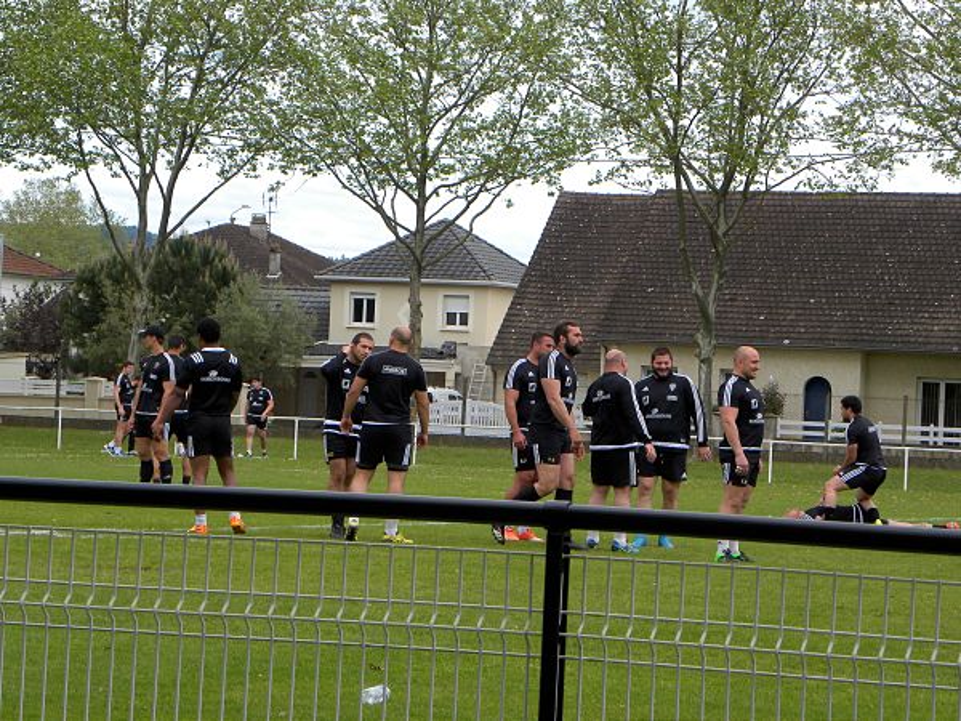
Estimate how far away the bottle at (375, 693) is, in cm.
1630.0
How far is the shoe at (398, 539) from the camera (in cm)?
3450.0
